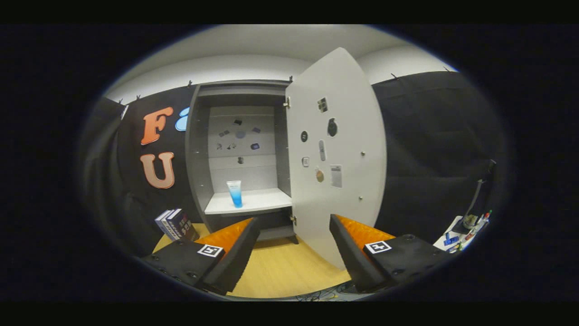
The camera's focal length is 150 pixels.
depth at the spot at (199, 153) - 20.7 in
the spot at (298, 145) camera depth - 18.8 in
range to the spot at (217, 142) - 28.0 in
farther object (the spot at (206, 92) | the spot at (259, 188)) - the spot at (259, 188)
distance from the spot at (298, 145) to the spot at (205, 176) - 17.6 in
